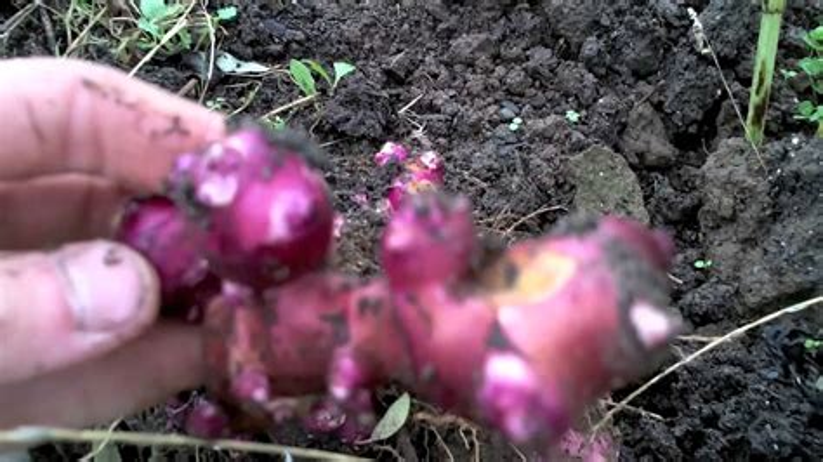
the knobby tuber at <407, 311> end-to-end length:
11 cm
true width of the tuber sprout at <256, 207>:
3 cm
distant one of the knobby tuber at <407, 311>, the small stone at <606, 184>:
the small stone
